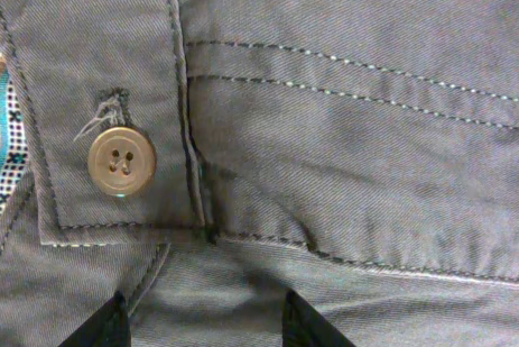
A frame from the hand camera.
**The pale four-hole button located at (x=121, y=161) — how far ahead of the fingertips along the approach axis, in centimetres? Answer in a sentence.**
Along the tool axis, the pale four-hole button located at (x=121, y=161) sits beyond the tool tip by 1.4 cm.

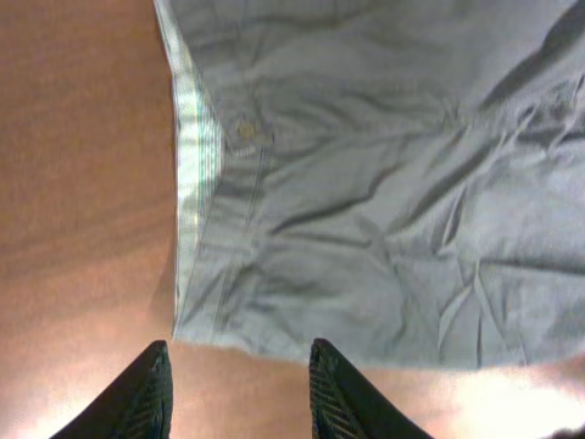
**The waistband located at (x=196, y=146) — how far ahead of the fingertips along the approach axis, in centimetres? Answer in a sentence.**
Along the tool axis, the waistband located at (x=196, y=146) sits beyond the tool tip by 29.2 cm.

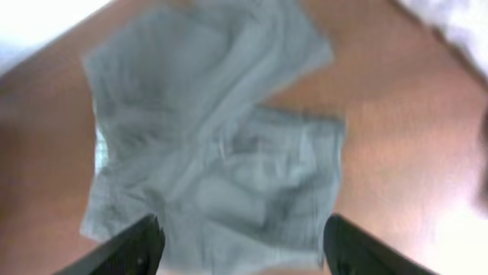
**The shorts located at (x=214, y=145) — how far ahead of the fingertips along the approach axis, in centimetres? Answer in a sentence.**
Along the tool axis, the shorts located at (x=214, y=145) sits beyond the tool tip by 31.1 cm.

